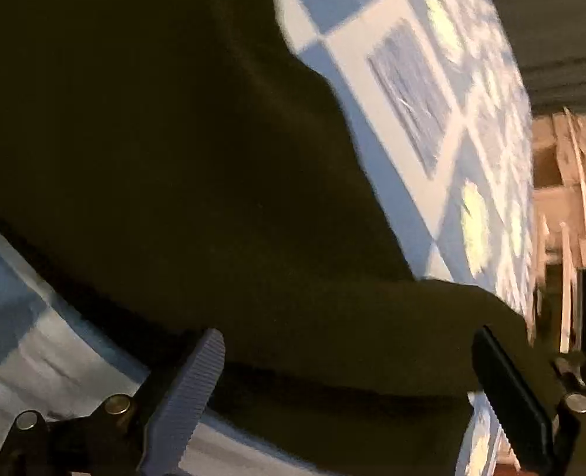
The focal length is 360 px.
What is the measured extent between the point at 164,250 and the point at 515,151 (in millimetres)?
955

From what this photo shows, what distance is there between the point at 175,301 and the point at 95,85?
9.5 centimetres

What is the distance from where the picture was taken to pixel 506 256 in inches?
23.00

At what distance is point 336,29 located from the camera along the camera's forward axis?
255 mm

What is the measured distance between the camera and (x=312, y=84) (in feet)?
0.683

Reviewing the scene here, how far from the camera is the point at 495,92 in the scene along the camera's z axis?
2.351 feet

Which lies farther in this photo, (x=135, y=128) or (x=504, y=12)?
(x=504, y=12)

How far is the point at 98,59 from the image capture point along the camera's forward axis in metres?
0.122

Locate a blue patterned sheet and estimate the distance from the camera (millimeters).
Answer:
(406, 64), 344 millimeters

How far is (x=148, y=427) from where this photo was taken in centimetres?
6.7

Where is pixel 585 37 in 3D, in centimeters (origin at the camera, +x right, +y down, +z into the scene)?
(218.4, -158.5, 177.0)

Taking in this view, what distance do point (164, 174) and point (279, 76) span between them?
3.50 inches

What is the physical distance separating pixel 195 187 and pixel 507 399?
14.3cm

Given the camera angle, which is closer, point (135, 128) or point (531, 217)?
point (135, 128)

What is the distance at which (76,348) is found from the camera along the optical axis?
118 millimetres

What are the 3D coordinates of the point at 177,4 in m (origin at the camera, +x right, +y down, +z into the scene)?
(-0.062, -0.114, 0.146)

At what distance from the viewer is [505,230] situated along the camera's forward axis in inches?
23.39

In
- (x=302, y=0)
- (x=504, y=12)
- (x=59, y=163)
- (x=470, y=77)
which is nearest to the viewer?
(x=59, y=163)
